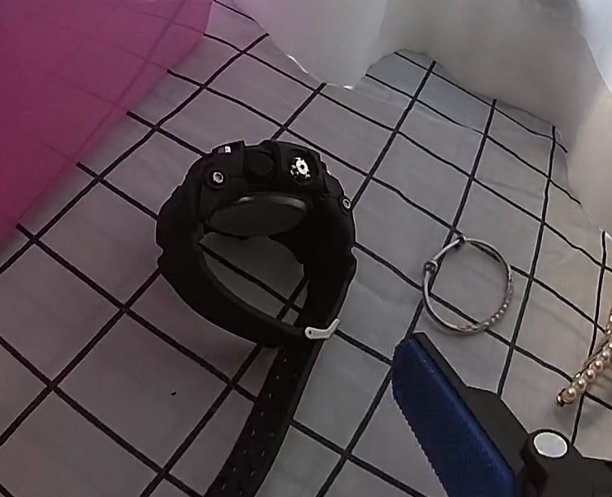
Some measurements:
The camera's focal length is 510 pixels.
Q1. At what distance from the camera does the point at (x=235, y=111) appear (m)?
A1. Somewhere near 0.237 m.

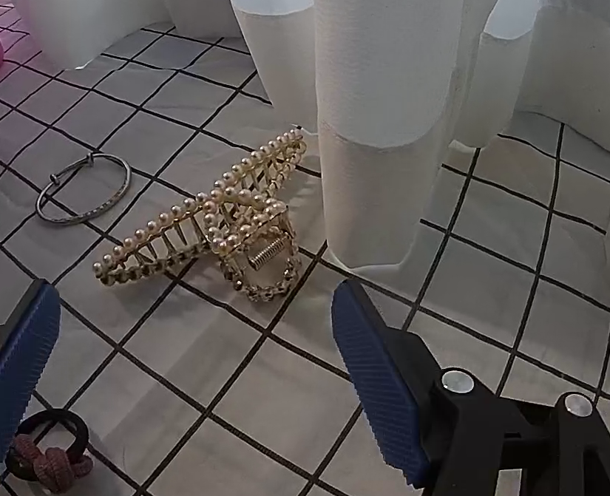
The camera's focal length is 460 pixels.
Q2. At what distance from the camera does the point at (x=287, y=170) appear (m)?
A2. Somewhere near 0.212 m.

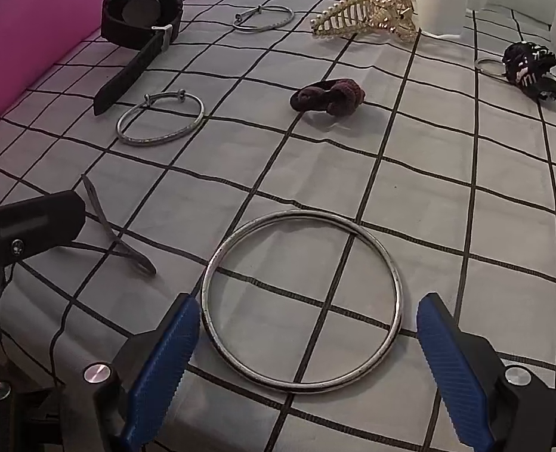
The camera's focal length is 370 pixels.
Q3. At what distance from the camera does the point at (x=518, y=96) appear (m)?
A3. Somewhere near 0.194 m.

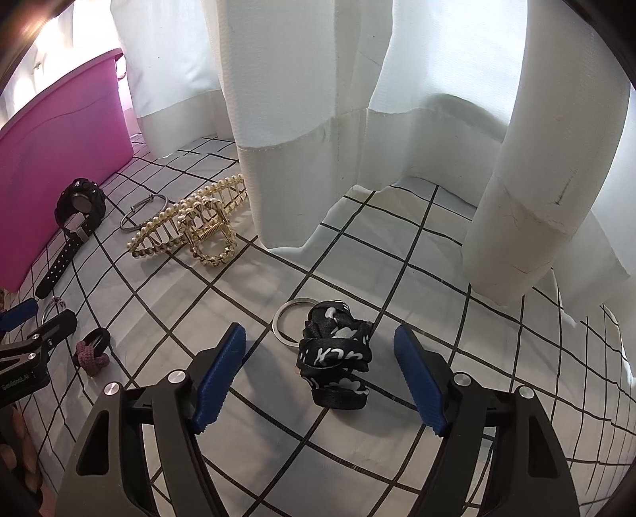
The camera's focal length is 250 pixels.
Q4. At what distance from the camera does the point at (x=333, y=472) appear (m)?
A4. Somewhere near 0.082 m.

